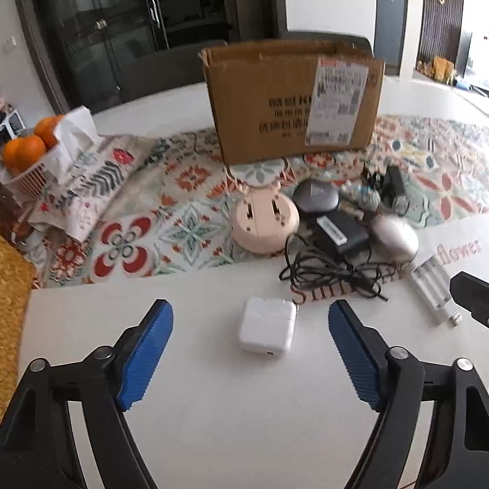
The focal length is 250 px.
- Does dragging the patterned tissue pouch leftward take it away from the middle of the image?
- Yes.
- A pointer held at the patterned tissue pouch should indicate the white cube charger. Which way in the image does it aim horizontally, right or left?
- Right.
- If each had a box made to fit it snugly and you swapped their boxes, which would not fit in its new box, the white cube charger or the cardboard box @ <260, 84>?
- The cardboard box.
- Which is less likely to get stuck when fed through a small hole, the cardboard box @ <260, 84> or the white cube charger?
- The white cube charger.
